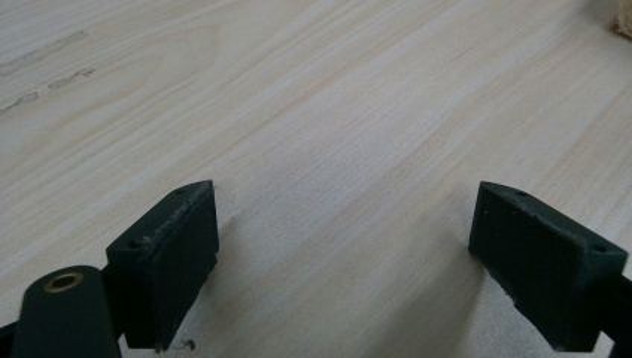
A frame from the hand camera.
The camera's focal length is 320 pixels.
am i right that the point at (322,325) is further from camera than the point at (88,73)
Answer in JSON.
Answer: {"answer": false}
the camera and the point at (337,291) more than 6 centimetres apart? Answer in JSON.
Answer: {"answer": true}
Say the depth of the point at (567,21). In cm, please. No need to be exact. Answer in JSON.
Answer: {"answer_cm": 16}
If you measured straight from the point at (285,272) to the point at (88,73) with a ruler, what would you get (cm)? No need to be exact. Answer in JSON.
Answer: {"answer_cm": 12}
